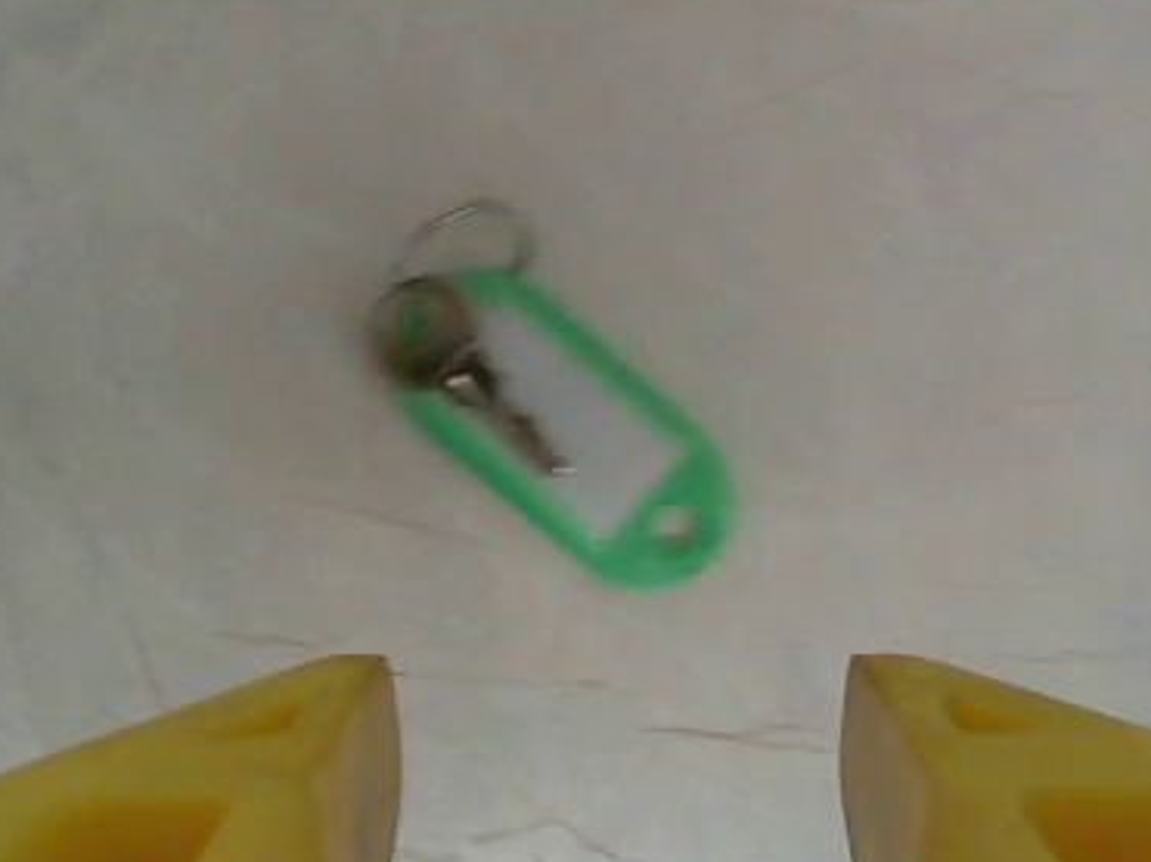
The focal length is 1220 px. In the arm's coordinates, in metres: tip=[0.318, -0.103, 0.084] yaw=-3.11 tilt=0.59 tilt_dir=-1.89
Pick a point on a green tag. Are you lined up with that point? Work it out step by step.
Green tag: at (553, 417)
Where the gripper would land: (510, 590)
Gap right in the image ≈ 0.006 m
Gap up in the image ≈ 0.022 m
Image right, in the arm's axes = (cos(yaw), sin(yaw)) = (cos(-3.11), sin(-3.11)) = (-1.000, -0.032)
Image up, in the arm's axes = (-sin(yaw), cos(yaw)) = (0.032, -1.000)
Move = gap right × image right + gap up × image up = 0.006 × (-1.000, -0.032) + 0.022 × (0.032, -1.000) = (-0.005, -0.022) m
New position = tip + move = (0.318, -0.103) + (-0.005, -0.022) = (0.313, -0.125) m
Distance to move = √((-0.005)² + (-0.022)²) = 0.023 m
Lined up (within 0.02 m)? 0.023 ≥ 0.02, so no
